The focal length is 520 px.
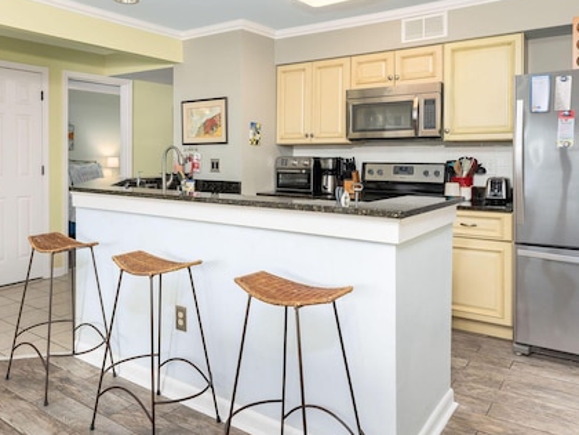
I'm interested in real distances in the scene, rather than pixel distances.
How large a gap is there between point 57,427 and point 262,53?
130 inches

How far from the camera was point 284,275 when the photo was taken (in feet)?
7.29

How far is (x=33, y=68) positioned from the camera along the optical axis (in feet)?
15.1

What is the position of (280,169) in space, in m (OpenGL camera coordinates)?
(-0.09, 0.43, -4.61)

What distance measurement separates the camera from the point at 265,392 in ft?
7.60

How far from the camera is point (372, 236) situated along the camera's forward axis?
76.8 inches

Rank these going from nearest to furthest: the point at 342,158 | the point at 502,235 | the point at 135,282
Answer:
1. the point at 135,282
2. the point at 502,235
3. the point at 342,158

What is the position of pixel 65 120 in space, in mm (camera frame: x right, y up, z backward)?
(-2243, 964, -4957)

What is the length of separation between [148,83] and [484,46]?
145 inches

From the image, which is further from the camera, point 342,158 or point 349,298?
point 342,158

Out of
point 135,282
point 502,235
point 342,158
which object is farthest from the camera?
point 342,158

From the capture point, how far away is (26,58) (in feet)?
15.0

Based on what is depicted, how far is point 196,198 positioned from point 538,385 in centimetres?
211

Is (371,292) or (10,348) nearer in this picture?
(371,292)

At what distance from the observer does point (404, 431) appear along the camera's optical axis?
2.10 meters

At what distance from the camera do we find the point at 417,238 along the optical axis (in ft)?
6.98

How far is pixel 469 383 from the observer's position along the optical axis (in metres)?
2.97

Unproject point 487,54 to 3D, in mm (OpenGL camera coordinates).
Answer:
(1394, 1157, -3736)

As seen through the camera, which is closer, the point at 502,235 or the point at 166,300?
the point at 166,300

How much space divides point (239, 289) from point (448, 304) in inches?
39.3

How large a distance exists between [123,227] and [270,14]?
84.6 inches

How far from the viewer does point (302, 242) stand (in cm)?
216

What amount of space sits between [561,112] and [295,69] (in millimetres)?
2177
